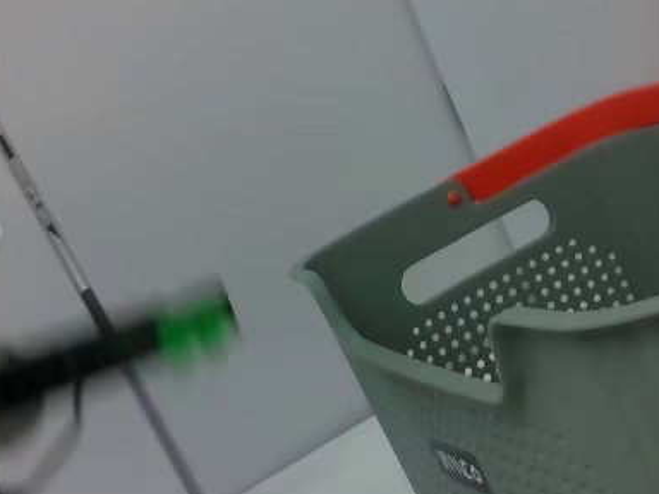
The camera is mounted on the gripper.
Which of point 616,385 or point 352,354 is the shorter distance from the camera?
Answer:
point 616,385
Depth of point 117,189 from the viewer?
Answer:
~85.2 centimetres
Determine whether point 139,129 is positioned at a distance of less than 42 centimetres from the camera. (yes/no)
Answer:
no
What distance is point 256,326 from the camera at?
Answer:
~89.6 centimetres
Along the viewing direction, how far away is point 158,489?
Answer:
~87.9 centimetres
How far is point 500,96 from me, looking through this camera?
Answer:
~86.9 centimetres
